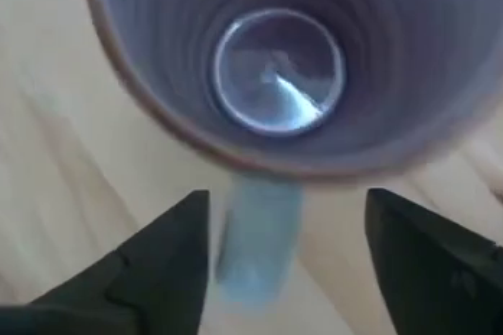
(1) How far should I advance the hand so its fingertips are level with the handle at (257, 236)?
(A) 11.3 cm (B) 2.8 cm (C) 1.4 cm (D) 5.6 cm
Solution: D
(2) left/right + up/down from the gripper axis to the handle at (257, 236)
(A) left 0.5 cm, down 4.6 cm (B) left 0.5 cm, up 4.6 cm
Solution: A
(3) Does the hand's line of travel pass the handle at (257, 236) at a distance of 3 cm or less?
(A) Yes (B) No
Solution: B
